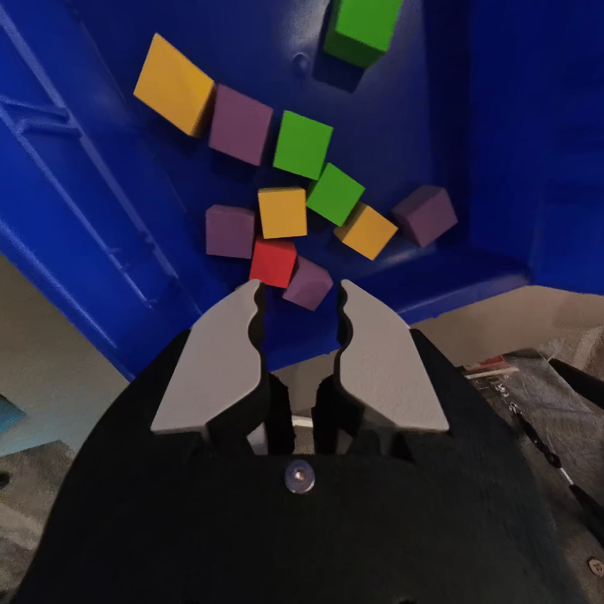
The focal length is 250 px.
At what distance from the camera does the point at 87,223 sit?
0.293ft

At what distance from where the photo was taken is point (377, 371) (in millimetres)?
76

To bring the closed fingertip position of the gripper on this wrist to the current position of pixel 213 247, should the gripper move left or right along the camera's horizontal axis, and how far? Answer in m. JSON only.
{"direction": "left", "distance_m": 0.051}

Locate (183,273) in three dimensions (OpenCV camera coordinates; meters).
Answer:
(-0.064, -0.015, 0.137)

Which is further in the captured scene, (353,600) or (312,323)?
(312,323)

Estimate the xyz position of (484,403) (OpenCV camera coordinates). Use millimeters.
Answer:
(48, 27, 67)

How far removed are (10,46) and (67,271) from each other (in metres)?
0.074

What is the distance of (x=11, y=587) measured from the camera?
77.46 inches

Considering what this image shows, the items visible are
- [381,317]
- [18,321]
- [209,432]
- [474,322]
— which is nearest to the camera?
[209,432]

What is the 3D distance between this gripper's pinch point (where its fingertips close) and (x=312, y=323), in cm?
3.9

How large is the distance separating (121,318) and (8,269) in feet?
0.475

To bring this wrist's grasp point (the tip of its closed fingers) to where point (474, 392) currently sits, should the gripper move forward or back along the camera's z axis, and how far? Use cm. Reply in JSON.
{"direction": "back", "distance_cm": 7.4}

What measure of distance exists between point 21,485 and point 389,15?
232.2 cm

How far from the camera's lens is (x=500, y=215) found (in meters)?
0.158

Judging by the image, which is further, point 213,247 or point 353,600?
point 213,247

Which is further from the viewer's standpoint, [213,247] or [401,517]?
[213,247]

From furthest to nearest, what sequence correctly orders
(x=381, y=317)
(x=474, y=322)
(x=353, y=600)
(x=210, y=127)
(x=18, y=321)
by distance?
(x=474, y=322) > (x=18, y=321) > (x=210, y=127) > (x=381, y=317) > (x=353, y=600)

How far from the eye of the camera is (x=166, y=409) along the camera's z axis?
66 mm

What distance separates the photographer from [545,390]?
0.345 metres

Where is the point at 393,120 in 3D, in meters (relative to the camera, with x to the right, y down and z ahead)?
(0.053, -0.107, 0.148)

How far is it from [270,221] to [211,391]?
0.331 feet

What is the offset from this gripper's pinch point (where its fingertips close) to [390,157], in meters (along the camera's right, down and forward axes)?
(0.056, -0.080, 0.014)

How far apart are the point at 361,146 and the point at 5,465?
7.043 ft

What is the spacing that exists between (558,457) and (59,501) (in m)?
0.432

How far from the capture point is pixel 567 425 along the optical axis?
306mm

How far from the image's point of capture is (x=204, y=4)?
117 mm

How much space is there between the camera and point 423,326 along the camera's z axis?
0.759ft
